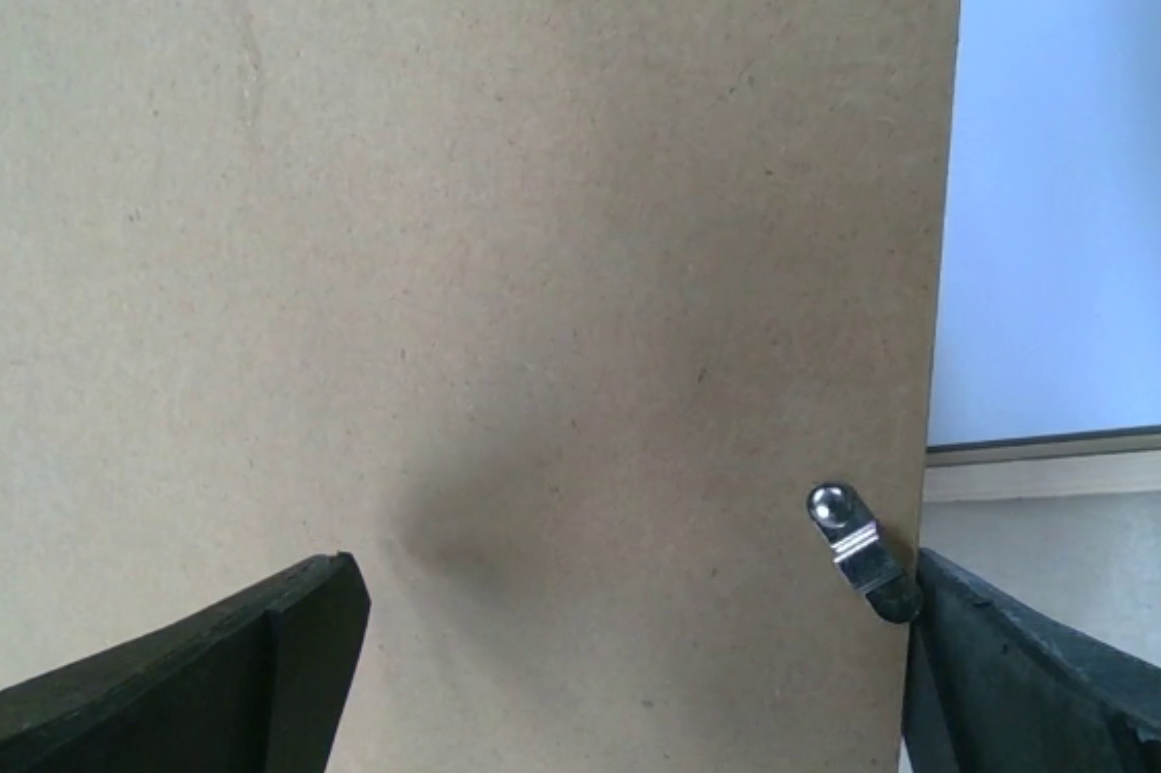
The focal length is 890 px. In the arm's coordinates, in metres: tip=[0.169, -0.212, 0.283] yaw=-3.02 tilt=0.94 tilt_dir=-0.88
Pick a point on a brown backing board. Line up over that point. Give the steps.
Brown backing board: at (379, 236)
Spot straight below the gripper: (621, 570)
Error right in the picture ≈ -0.036 m
Error up in the picture ≈ 0.056 m
Picture right, in the arm's axes = (cos(yaw), sin(yaw)) = (cos(-3.02), sin(-3.02)) = (-0.993, -0.121)
Picture up, in the arm's axes = (-sin(yaw), cos(yaw)) = (0.121, -0.993)
Move = error right * picture right + error up * picture up = -0.036 * (-0.993, -0.121) + 0.056 * (0.121, -0.993) = (0.043, -0.051) m
Target = tip + move = (0.169, -0.212) + (0.043, -0.051) = (0.212, -0.263) m
Distance to move = sqrt(0.043^2 + (-0.051)^2) = 0.067 m
Lined up before moving (within 0.02 m)? 0.067 >= 0.02, so no
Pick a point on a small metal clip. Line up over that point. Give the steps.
Small metal clip: at (845, 523)
Spot straight below the gripper: (621, 570)
Error right in the picture ≈ 0.039 m
Error up in the picture ≈ 0.012 m
Picture right, in the arm's axes = (cos(yaw), sin(yaw)) = (cos(-3.02), sin(-3.02)) = (-0.993, -0.121)
Picture up, in the arm's axes = (-sin(yaw), cos(yaw)) = (0.121, -0.993)
Move = error right * picture right + error up * picture up = 0.039 * (-0.993, -0.121) + 0.012 * (0.121, -0.993) = (-0.037, -0.017) m
Target = tip + move = (0.169, -0.212) + (-0.037, -0.017) = (0.132, -0.229) m
Distance to move = sqrt((-0.037)^2 + (-0.017)^2) = 0.041 m
Lined up before moving (within 0.02 m)? 0.041 >= 0.02, so no
